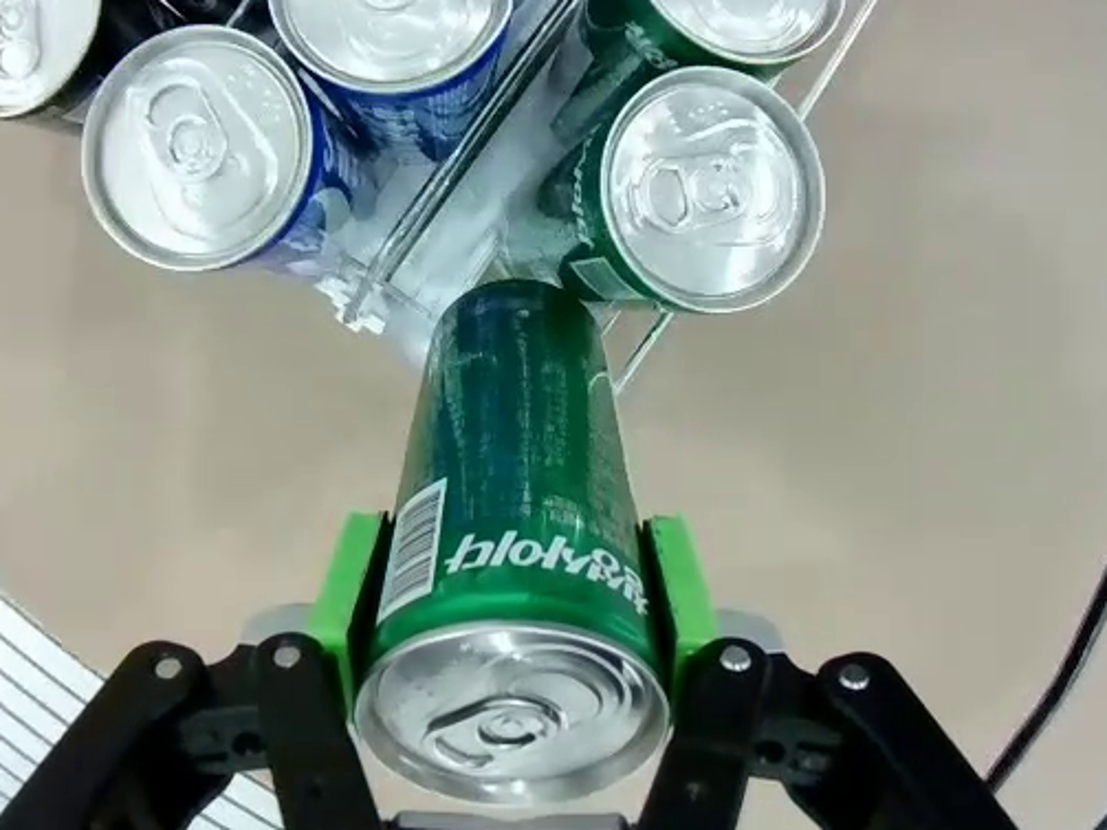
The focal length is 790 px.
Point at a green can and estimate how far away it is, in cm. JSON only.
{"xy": [513, 692], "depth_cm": 10.8}
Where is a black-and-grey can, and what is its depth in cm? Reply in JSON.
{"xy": [40, 14], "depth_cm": 16.2}
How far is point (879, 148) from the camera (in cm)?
30.4
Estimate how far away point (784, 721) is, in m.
0.094
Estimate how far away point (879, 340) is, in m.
0.314
